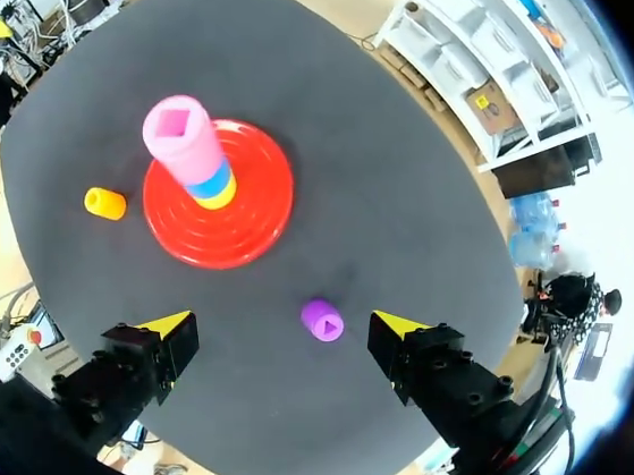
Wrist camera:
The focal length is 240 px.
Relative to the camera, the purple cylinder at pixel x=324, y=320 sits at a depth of 0.222m.
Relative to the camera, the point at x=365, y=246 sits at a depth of 0.292m.
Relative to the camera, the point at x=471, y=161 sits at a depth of 1.267m.
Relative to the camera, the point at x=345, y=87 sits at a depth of 0.298m.
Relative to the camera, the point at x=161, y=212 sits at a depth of 0.214m.
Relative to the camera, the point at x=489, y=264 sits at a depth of 0.358m.
